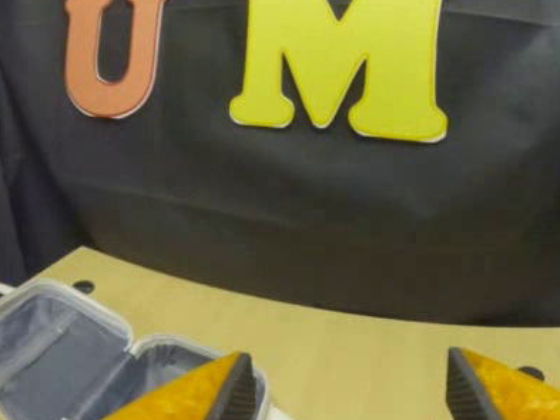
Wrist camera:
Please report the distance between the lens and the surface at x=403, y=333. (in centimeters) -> 73.0 centimeters
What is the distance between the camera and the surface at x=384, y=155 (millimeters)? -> 701 millimeters
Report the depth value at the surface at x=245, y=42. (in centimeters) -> 71.0 centimeters
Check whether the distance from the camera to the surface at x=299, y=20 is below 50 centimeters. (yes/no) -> no
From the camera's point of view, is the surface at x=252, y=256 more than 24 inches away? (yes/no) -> yes
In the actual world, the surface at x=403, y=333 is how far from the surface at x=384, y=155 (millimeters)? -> 333 millimeters
